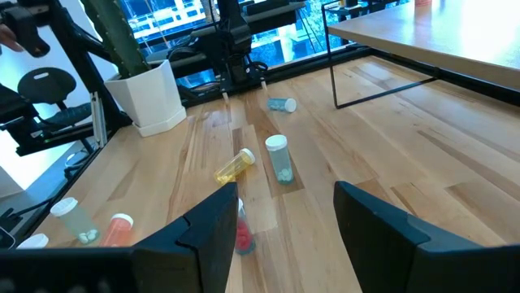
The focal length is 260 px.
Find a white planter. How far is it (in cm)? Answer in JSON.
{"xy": [145, 94], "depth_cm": 55.5}
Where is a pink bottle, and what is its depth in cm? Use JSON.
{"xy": [118, 234], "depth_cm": 31.9}
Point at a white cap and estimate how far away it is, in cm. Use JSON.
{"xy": [67, 203], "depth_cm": 31.7}
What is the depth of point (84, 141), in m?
0.691
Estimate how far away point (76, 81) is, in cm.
239.7
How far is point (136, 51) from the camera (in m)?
0.549
